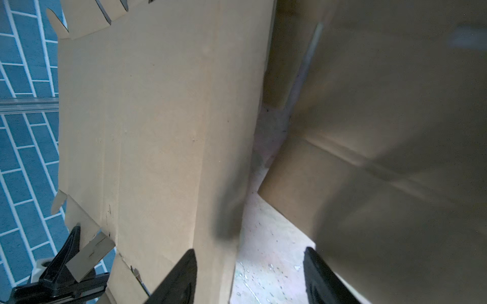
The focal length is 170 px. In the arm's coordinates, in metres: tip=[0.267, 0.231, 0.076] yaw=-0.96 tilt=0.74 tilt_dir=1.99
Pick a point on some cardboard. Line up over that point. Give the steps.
Cardboard: at (161, 77)
Going straight down, the gripper lands at: (293, 208)
Offset right in the image ≈ -0.104 m
Offset up in the image ≈ 0.091 m
Image right, in the arm's axes = (cos(yaw), sin(yaw)) = (cos(-0.96), sin(-0.96)) = (0.574, -0.819)
Image up, in the arm's axes = (-sin(yaw), cos(yaw)) = (0.819, 0.574)
Move = offset right · image right + offset up · image up = -0.104 · (0.574, -0.819) + 0.091 · (0.819, 0.574) = (0.015, 0.137) m
Target = tip + move = (0.267, 0.231) + (0.015, 0.137) = (0.282, 0.368) m
Distance to move = √(0.015² + 0.137²) = 0.138 m
Lined up before the move (within 0.02 m)? 0.138 ≥ 0.02, so no
